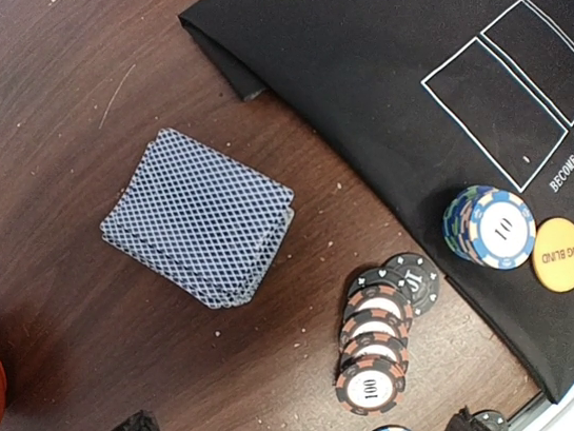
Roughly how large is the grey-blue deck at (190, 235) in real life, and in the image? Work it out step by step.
Actual size ~ 7.2 cm
Edge pixels: (167, 278), (233, 159)
Size in pixels = sqrt((233 - 167)**2 + (278 - 159)**2) = 136 px
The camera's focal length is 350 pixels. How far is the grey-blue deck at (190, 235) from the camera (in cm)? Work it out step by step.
Distance = focal length * actual size / size in pixels = 350 * 7.2 / 136 = 18.5 cm
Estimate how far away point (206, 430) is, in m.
0.21
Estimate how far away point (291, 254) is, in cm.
20.7
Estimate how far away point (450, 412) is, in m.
0.20
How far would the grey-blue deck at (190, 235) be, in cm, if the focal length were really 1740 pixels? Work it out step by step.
Distance = focal length * actual size / size in pixels = 1740 * 7.2 / 136 = 92.1 cm
